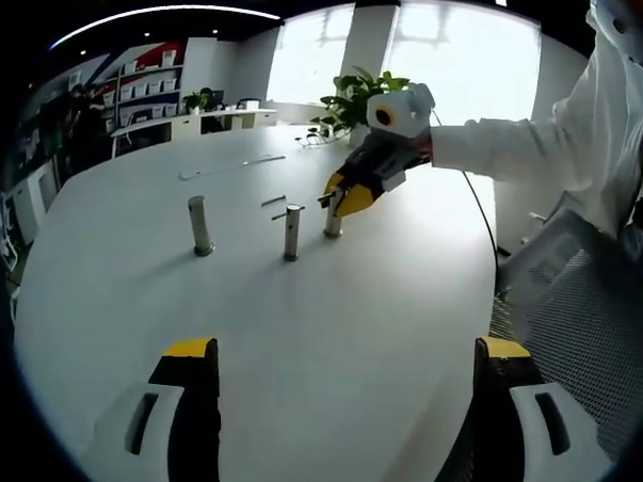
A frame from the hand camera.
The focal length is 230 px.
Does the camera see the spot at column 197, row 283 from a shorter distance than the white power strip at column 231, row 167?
yes

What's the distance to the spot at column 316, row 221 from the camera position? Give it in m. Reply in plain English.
The depth of the spot at column 316, row 221 is 0.331 m.

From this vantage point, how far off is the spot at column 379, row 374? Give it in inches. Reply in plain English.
From the viewpoint of this photo, the spot at column 379, row 374 is 5.9 in away.

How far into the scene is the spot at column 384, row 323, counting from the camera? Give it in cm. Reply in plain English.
The distance between the lens and the spot at column 384, row 323 is 19.4 cm.

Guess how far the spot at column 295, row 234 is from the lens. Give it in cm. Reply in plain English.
The spot at column 295, row 234 lies at roughly 23.4 cm from the camera.

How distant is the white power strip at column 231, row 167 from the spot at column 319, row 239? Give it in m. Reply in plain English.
The distance of the spot at column 319, row 239 from the white power strip at column 231, row 167 is about 0.337 m.

